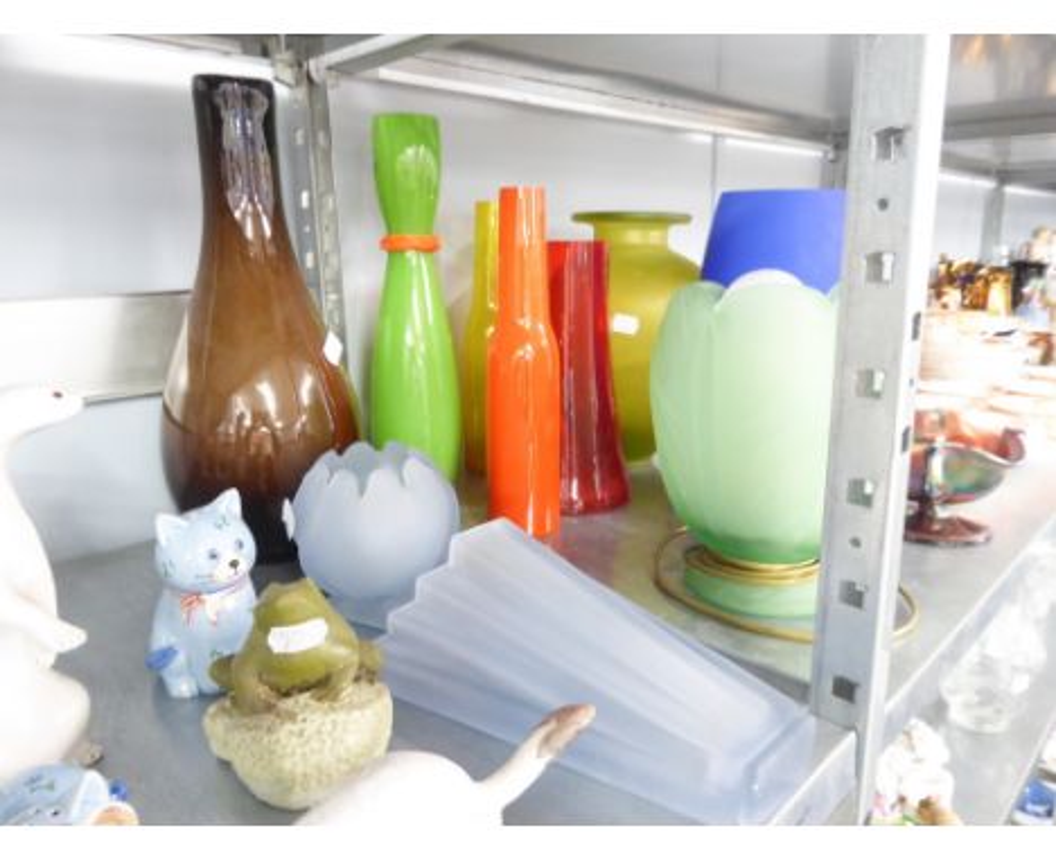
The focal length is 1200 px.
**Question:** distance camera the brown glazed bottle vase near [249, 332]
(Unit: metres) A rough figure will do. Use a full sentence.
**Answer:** The estimated depth of the brown glazed bottle vase near [249, 332] from the camera is 0.88 metres.

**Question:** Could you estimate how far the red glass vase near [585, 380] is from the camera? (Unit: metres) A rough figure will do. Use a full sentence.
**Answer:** Relative to the camera, the red glass vase near [585, 380] sits at a depth of 1.05 metres.

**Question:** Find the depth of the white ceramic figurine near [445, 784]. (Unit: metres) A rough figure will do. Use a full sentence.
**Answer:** From where the picture was taken, the white ceramic figurine near [445, 784] is about 0.61 metres away.

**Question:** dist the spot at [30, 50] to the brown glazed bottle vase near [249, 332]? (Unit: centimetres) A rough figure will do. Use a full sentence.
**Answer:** In the real scene, the spot at [30, 50] and the brown glazed bottle vase near [249, 332] are separated by 27 centimetres, point to point.

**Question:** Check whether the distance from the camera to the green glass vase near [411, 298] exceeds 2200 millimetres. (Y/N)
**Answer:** N.

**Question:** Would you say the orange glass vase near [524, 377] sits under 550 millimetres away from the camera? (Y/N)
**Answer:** N.

